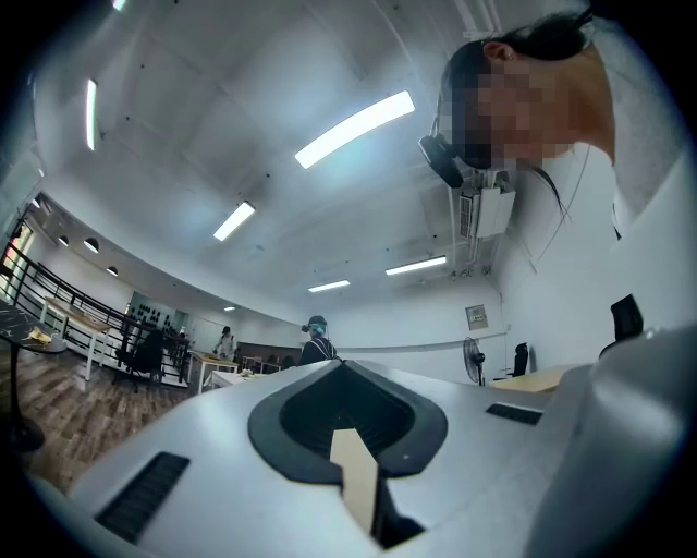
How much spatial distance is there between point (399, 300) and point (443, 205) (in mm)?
2782

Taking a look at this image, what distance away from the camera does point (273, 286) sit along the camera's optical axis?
4.903 metres

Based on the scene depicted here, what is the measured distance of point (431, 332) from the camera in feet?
12.373

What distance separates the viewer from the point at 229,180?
2.328 meters

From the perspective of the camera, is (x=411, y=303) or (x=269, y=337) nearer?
(x=411, y=303)

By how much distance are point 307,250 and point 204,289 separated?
2.617 m

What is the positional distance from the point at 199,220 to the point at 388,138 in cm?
429.3

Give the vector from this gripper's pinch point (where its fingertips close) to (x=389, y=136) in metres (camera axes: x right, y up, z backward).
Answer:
(0.569, 1.987, -1.680)

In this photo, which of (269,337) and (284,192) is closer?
(284,192)

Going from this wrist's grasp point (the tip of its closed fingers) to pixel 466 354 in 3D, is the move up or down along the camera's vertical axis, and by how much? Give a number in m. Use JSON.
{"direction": "down", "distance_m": 1.327}

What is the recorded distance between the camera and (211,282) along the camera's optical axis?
323.6 cm

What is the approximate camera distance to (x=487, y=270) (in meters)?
3.462

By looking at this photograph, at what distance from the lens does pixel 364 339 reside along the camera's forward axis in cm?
467.5

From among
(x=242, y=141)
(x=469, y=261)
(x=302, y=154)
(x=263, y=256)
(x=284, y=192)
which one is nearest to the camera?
(x=302, y=154)

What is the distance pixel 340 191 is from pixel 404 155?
3.837ft

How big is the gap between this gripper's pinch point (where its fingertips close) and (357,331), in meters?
5.033

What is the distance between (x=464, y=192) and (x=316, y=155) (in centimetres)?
193.7

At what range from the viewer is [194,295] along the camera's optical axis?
233.15 inches

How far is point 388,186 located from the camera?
2.407 m

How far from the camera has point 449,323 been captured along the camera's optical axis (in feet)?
11.915

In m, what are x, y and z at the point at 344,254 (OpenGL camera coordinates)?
(-0.055, 0.581, -3.935)

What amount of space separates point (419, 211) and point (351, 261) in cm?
200.7

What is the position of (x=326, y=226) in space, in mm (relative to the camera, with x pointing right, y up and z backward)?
(-413, 1041, -3159)

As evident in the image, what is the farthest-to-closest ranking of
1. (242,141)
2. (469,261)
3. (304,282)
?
1. (304,282)
2. (469,261)
3. (242,141)

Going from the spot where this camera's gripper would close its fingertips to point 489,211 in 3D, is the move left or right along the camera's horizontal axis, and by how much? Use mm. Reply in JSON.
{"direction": "right", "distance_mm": 2005}

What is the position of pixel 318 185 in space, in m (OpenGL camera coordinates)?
(-0.475, 1.555, -2.518)

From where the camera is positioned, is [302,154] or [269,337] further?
[269,337]
